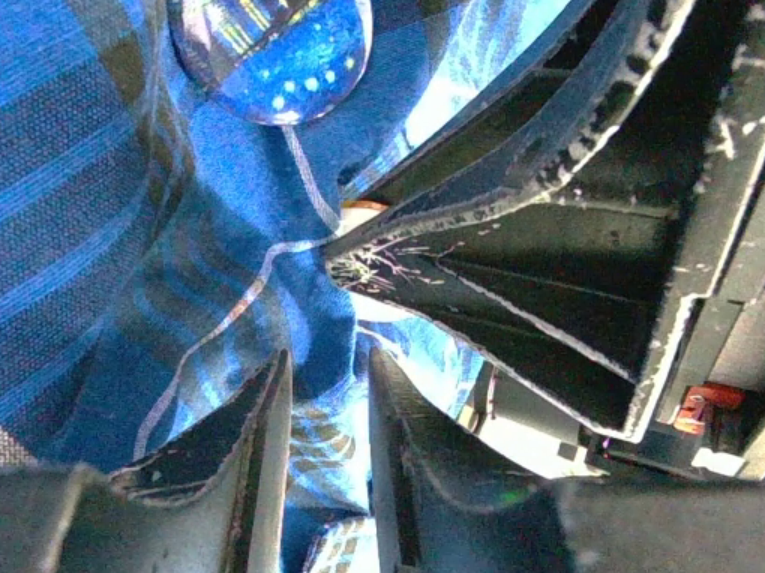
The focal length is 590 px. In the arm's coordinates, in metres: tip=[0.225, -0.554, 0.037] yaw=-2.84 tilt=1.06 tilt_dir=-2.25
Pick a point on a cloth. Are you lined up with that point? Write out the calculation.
Cloth: pixel (80, 246)
Where the gripper would land if lowered straight down: (323, 350)
Error right in the image ≈ -0.069 m
Error up in the image ≈ 0.049 m
Image right, in the arm's axes = (cos(yaw), sin(yaw)) = (cos(-2.84), sin(-2.84)) = (-0.955, -0.297)
Image up, in the arm's axes = (-sin(yaw), cos(yaw)) = (0.297, -0.955)
Move = error right × image right + error up × image up = -0.069 × (-0.955, -0.297) + 0.049 × (0.297, -0.955) = (0.080, -0.026) m
Target = tip + move = (0.225, -0.554) + (0.080, -0.026) = (0.305, -0.580) m
Length of the move = √(0.080² + (-0.026)²) = 0.084 m
Lined up (within 0.02 m)? 0.084 ≥ 0.02, so no
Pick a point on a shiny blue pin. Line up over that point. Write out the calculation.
Shiny blue pin: pixel (270, 9)
Where the gripper would land if lowered straight down: (323, 350)
Error right in the image ≈ -0.013 m
Error up in the image ≈ 0.079 m
Image right, in the arm's axes = (cos(yaw), sin(yaw)) = (cos(-2.84), sin(-2.84)) = (-0.955, -0.297)
Image up, in the arm's axes = (-sin(yaw), cos(yaw)) = (0.297, -0.955)
Move = error right × image right + error up × image up = -0.013 × (-0.955, -0.297) + 0.079 × (0.297, -0.955) = (0.036, -0.072) m
Target = tip + move = (0.225, -0.554) + (0.036, -0.072) = (0.261, -0.626) m
Length of the move = √(0.036² + (-0.072)²) = 0.080 m
Lined up before moving (within 0.02 m)? 0.080 ≥ 0.02, so no
